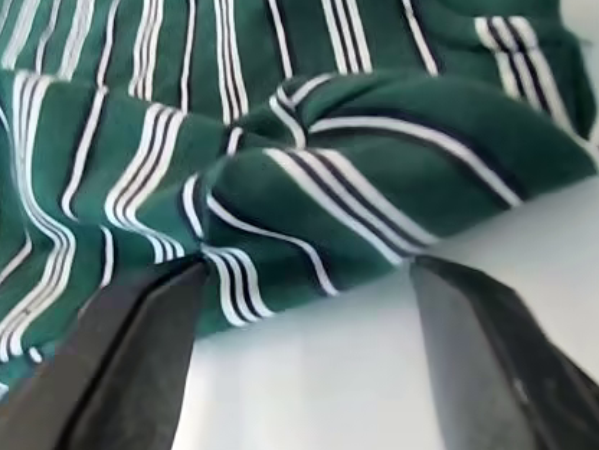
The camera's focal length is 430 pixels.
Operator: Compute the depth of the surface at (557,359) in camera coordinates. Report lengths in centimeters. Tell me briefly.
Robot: Roughly 6.2 cm.
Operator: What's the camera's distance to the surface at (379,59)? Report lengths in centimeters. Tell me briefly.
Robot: 12.0 cm, roughly.
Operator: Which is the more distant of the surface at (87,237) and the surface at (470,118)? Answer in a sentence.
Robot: The surface at (87,237) is deeper.
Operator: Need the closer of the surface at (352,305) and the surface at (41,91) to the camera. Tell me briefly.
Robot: Going with the surface at (352,305).
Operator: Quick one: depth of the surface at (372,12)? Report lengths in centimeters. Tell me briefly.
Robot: Roughly 12.5 cm.
